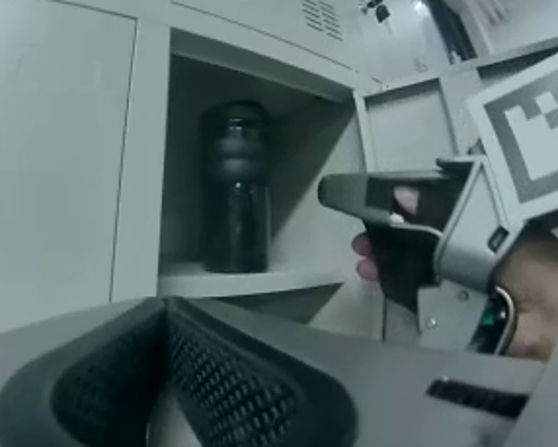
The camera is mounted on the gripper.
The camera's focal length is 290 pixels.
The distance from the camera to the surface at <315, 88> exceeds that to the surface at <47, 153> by 8 in.
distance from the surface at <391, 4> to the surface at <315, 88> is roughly 15 in
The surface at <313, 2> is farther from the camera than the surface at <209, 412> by 10 in.
